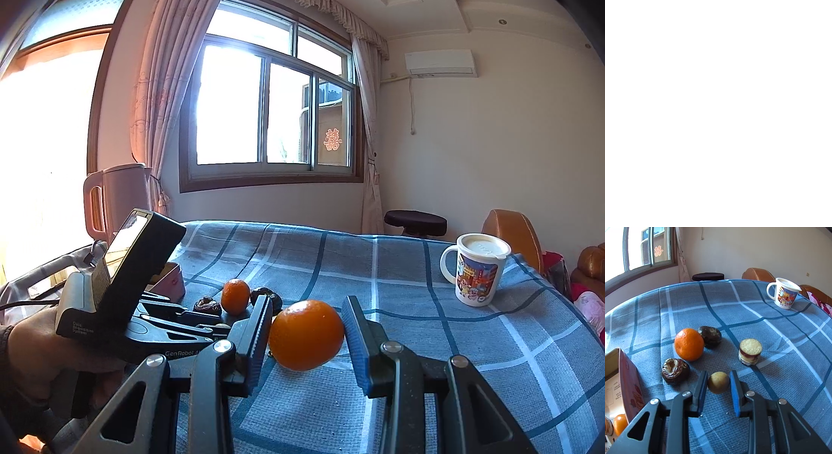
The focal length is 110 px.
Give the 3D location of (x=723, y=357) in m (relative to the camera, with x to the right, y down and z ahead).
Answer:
(0.007, 0.026, 0.163)

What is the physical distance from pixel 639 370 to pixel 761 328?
255 millimetres

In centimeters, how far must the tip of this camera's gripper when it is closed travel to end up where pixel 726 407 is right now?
4.3

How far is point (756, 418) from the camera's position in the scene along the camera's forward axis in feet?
0.161

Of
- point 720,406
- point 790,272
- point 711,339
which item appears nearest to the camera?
point 720,406

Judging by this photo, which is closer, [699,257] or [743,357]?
[743,357]

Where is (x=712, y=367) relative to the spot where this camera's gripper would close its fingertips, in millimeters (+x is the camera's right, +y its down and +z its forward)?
(-9, -4, 22)

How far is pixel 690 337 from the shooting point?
0.451ft

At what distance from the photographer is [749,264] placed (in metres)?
1.761

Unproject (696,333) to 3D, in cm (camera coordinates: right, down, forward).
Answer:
(-3.0, -1.0, 14.7)

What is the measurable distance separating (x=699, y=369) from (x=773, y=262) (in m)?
2.545

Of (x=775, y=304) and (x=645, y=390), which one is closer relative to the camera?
(x=645, y=390)

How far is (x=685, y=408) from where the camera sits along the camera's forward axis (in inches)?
2.41

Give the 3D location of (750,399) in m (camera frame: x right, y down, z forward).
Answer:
(0.024, 0.044, 0.069)

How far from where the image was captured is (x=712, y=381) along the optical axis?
10.6cm

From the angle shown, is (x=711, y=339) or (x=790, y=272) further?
(x=790, y=272)

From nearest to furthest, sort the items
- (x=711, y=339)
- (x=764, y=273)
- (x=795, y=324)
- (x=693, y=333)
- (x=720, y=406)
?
1. (x=720, y=406)
2. (x=693, y=333)
3. (x=711, y=339)
4. (x=795, y=324)
5. (x=764, y=273)

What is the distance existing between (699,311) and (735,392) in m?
0.227

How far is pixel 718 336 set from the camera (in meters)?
0.169

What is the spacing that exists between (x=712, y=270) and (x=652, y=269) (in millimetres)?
1320

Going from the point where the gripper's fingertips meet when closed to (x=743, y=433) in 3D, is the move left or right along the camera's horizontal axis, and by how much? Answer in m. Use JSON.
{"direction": "right", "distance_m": 0.028}

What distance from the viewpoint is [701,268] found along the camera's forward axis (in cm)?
194.6

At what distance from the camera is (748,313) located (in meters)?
0.270

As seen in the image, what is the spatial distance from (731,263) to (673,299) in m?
2.211

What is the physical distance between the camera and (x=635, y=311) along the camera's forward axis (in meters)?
0.228

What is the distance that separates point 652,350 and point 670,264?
80.50 inches

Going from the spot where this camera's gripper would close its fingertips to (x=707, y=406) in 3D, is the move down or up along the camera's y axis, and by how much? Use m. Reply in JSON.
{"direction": "down", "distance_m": 0.035}
